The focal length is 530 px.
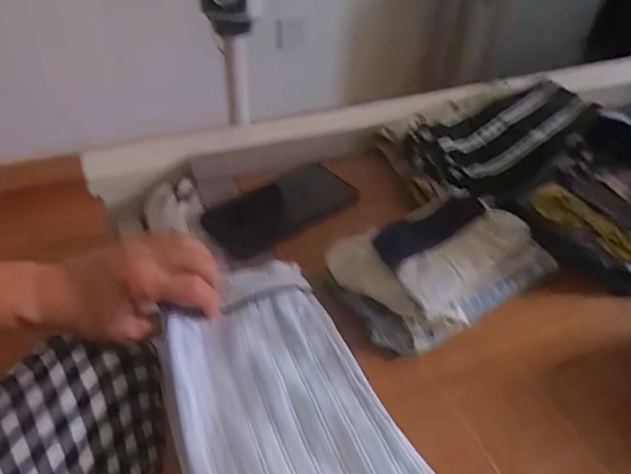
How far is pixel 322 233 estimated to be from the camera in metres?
0.556

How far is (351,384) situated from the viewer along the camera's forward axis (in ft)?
1.295

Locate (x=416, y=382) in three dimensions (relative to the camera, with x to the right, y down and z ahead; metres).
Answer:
(0.080, 0.115, 0.417)

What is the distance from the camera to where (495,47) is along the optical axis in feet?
4.350

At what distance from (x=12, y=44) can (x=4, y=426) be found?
21.43 inches

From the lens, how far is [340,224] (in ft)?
1.875

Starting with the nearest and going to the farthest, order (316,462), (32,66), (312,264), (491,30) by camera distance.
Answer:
1. (316,462)
2. (312,264)
3. (32,66)
4. (491,30)

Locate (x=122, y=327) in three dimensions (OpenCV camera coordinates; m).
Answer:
(-0.145, 0.068, 0.396)

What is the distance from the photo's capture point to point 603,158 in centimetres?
44.3

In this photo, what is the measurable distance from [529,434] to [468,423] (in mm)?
46

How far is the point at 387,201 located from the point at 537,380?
0.244m

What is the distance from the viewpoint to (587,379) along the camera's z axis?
436 mm

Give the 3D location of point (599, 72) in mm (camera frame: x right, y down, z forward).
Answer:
(483, -280, 898)

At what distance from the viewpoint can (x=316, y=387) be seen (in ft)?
1.303

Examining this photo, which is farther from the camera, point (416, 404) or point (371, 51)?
point (371, 51)

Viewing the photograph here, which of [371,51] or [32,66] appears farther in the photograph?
[371,51]

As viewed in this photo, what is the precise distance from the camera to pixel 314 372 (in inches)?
15.94

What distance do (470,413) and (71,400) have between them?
301mm

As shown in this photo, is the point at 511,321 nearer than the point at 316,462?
No

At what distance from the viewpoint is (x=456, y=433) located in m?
0.397

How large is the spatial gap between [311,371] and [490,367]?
0.148 m

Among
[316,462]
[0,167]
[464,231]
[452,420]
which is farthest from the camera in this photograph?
[0,167]

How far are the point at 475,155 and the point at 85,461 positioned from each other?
1.582ft
